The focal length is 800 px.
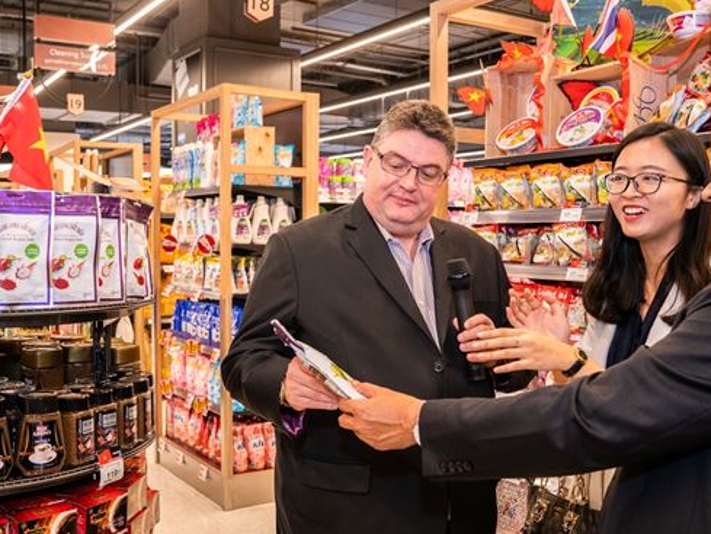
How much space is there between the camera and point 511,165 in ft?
11.3

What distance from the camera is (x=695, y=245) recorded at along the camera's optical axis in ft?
7.53

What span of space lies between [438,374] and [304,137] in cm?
398

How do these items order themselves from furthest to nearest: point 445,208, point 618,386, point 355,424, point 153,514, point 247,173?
point 247,173 → point 445,208 → point 153,514 → point 355,424 → point 618,386

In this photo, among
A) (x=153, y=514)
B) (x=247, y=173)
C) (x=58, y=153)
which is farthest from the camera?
(x=58, y=153)

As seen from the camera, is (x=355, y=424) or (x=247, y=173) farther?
(x=247, y=173)

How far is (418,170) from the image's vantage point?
85.5 inches

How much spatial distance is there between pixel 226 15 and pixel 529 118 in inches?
265

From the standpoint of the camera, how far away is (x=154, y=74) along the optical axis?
720 inches

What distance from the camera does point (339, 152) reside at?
1125 inches

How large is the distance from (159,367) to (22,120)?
4.21 metres

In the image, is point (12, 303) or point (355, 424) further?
point (12, 303)

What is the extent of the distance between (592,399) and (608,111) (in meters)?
1.97

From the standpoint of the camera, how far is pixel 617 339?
241 cm

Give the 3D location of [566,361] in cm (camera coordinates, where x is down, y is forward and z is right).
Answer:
(24, 205, 54)

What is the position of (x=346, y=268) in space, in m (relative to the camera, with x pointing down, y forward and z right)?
(0.00, 2.12, -0.02)

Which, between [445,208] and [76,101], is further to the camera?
[76,101]

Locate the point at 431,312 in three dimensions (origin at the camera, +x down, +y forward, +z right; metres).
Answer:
(0.13, 2.23, 0.21)

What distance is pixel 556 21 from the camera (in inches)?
141

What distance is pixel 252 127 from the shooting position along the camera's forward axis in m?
5.47

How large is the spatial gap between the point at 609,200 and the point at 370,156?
75 cm

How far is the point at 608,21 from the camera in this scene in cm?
327

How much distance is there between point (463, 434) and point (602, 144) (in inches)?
71.3
